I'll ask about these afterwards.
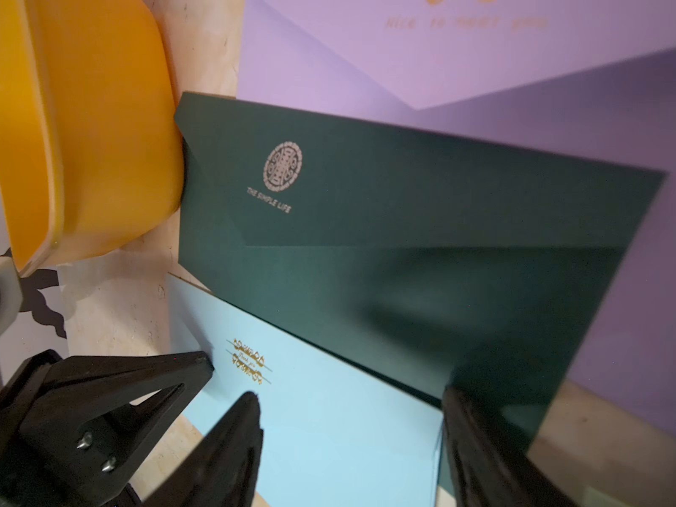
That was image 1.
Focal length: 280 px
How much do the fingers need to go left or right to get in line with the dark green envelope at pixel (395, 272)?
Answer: Right 15 mm
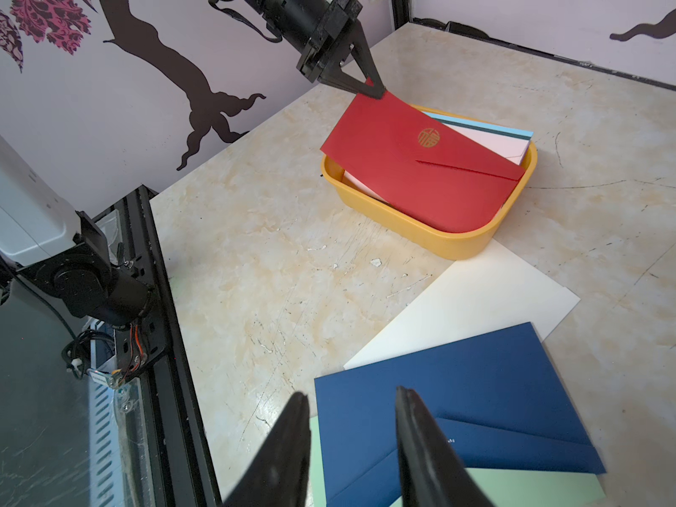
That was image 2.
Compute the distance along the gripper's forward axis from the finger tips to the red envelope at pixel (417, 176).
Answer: 283 mm
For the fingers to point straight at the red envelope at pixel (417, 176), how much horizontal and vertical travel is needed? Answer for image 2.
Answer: Right 77 mm, up 2 mm
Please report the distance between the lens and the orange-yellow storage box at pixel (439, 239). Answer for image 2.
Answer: 295 mm
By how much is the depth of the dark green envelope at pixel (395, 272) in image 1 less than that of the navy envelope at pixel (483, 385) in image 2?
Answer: 158 mm
